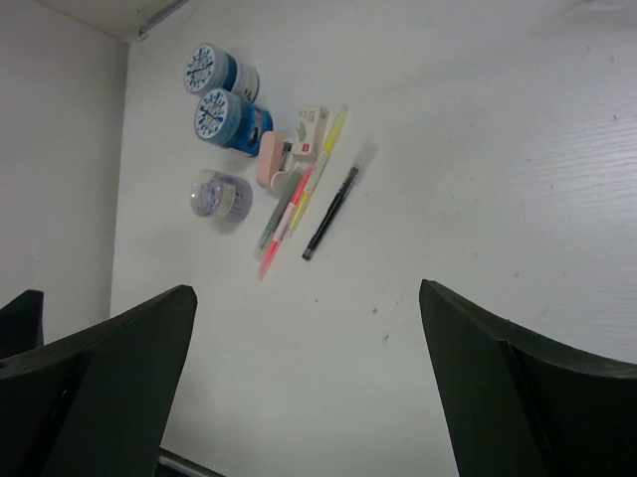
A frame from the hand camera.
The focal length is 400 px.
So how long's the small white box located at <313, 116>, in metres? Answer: I'd guess 0.056 metres.
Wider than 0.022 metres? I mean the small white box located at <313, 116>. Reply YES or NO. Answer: YES
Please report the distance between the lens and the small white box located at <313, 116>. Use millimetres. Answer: Roughly 427 millimetres from the viewpoint.
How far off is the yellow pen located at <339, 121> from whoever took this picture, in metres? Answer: 0.420 metres from the camera.
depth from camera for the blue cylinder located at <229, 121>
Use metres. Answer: Estimated at 0.436 metres.
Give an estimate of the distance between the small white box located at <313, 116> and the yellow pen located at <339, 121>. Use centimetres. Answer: Somewhere around 3.1 centimetres.
